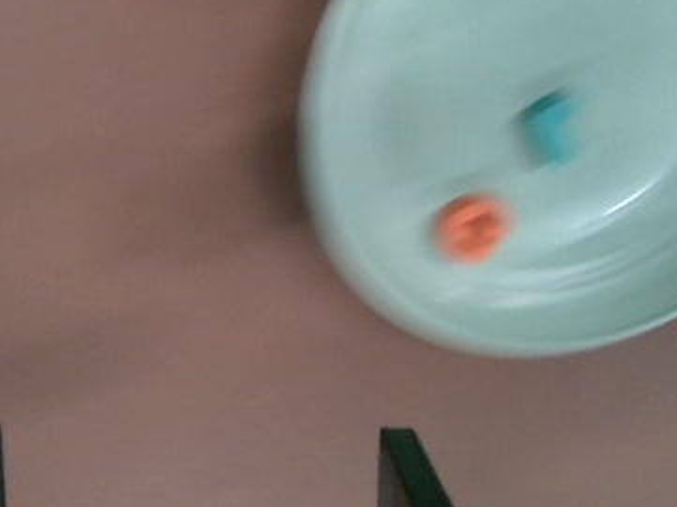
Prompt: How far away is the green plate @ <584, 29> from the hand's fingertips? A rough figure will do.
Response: 8 inches

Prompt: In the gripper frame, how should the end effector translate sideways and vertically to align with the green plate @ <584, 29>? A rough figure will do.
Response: 5 inches to the right; 4 inches up

